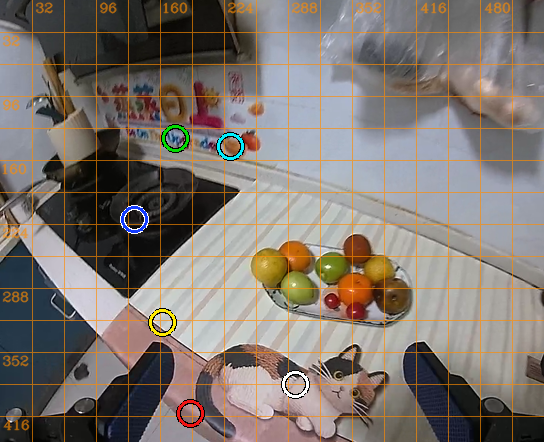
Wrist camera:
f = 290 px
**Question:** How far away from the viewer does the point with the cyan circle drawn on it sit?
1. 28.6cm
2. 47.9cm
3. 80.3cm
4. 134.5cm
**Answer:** 3

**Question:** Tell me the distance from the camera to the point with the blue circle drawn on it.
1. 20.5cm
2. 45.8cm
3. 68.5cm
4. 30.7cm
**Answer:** 3

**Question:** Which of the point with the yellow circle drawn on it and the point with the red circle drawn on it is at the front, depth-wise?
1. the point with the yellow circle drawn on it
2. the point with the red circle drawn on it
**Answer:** 2

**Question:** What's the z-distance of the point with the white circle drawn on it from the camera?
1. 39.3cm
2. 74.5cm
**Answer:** 1

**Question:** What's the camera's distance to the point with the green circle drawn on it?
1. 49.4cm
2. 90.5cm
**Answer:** 2

